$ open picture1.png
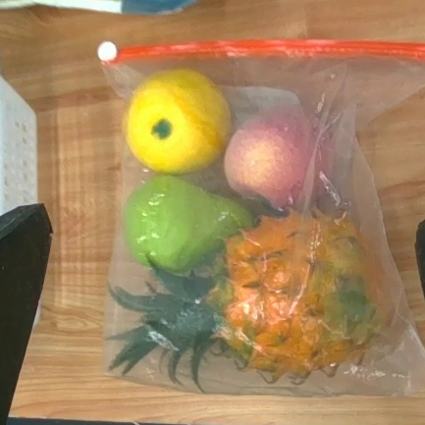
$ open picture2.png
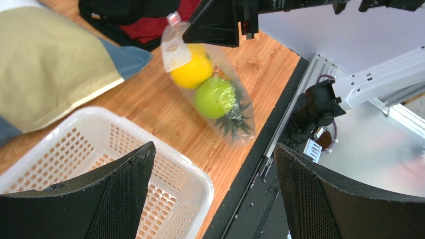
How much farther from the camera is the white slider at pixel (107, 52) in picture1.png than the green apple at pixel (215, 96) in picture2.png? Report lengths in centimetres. 11.7 centimeters
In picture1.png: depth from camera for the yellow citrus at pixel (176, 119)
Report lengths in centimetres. 43.2 centimeters
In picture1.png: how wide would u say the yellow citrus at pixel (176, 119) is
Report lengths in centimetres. 7.6 centimeters
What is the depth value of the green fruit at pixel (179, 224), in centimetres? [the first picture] 42.1 centimeters
